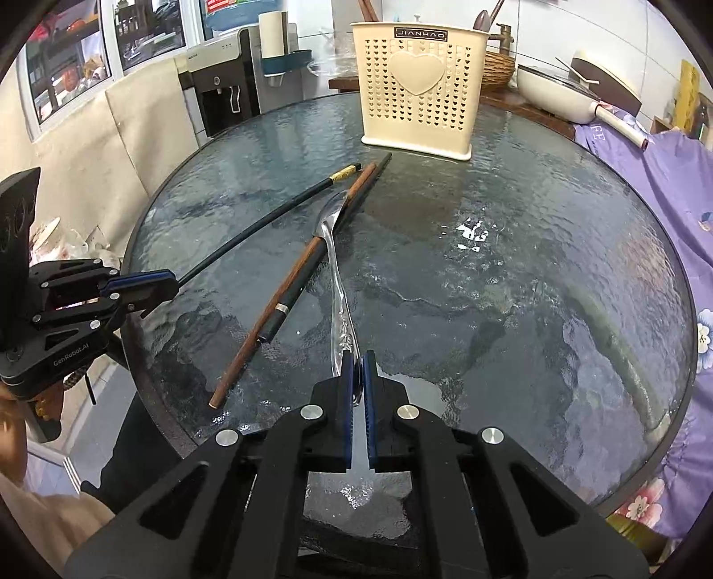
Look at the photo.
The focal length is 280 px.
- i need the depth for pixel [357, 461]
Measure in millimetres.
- 105 millimetres
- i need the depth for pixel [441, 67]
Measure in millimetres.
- 198 millimetres
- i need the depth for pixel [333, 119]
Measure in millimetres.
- 389 millimetres
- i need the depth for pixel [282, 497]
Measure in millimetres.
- 44 millimetres
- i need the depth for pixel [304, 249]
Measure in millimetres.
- 191 millimetres
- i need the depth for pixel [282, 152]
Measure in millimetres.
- 309 millimetres
